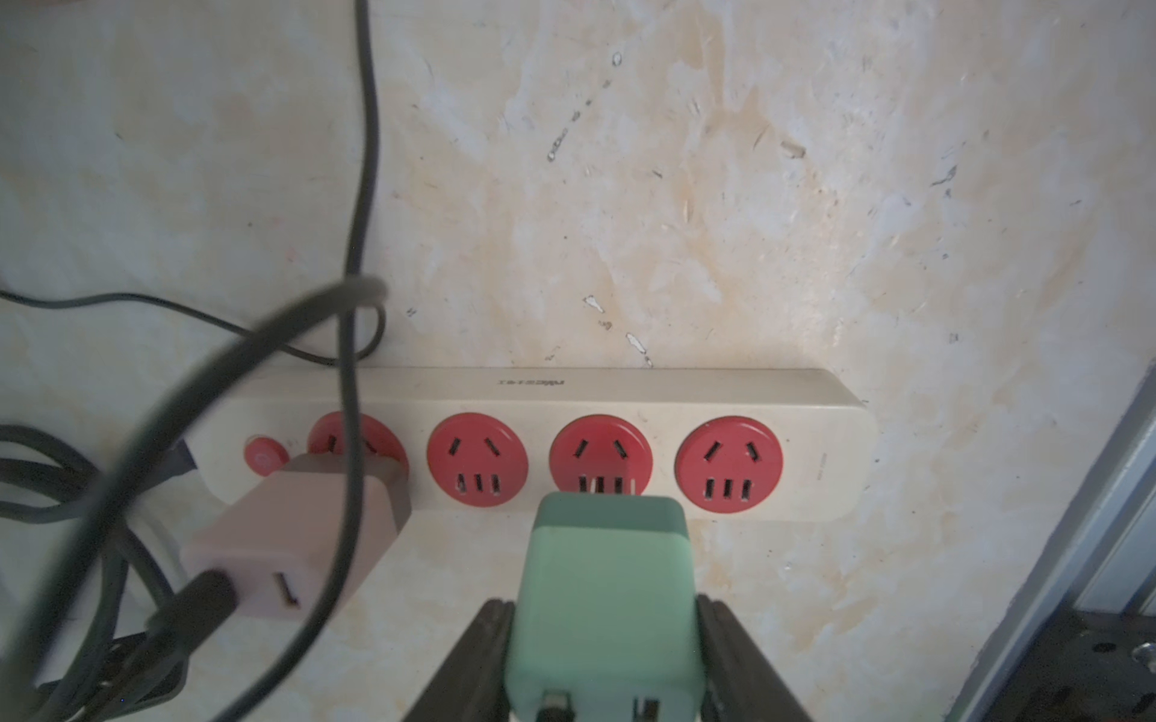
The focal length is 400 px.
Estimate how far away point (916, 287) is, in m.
0.14
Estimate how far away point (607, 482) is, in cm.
14.5
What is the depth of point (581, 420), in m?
0.14
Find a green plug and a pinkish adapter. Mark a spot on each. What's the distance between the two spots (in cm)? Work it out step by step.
Green plug: pixel (604, 657), depth ≈ 7.5 cm
Pinkish adapter: pixel (271, 543), depth ≈ 10.9 cm
Offset across the image ≈ 8.9 cm
Depth offset = 10.9 - 7.5 = 3.4 cm
Total distance = √(offset across the image² + depth offset²) = √(8.9² + 3.4²) = 9.5 cm
